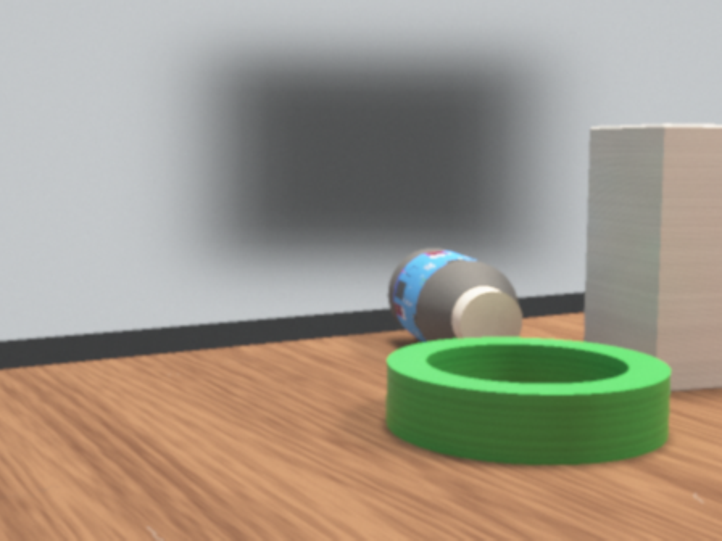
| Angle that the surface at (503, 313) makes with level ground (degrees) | 90 |
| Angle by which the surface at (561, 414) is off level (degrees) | 90 |
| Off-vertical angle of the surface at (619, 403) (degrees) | 0 |
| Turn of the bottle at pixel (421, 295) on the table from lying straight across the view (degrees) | 79 |
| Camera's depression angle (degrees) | 7 |
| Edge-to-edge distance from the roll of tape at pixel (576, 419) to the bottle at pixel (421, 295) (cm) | 3.0 |
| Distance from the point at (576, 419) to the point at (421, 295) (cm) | 17.3 |
